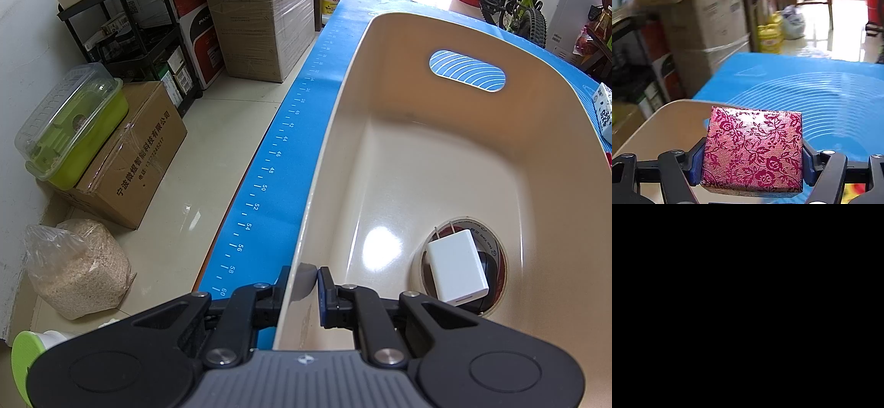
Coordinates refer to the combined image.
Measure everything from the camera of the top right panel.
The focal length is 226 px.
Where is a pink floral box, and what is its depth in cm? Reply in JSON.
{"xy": [752, 151], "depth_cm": 11.1}
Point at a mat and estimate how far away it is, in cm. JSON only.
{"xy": [859, 107], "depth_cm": 42.4}
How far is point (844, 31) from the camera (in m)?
1.813
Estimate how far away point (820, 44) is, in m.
1.647
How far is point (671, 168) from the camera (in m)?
0.080
